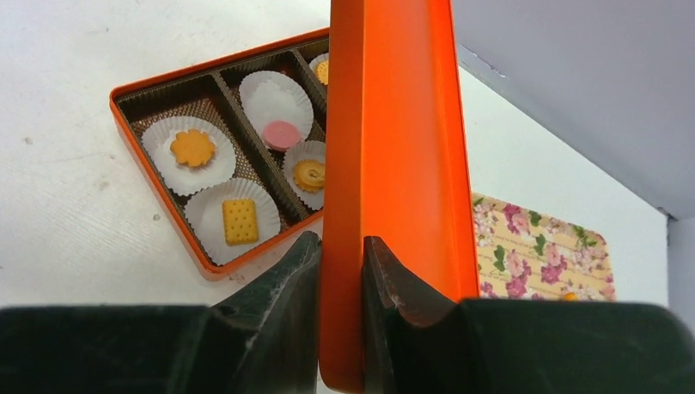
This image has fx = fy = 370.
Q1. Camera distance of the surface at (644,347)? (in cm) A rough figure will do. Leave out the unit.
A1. 3

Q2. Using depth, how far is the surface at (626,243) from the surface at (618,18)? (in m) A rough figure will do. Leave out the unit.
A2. 0.36

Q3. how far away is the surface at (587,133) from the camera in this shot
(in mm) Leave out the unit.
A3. 667

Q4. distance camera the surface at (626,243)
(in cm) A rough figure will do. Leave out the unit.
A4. 63

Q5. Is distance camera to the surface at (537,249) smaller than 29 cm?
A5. no

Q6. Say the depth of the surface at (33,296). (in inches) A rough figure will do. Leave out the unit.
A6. 12

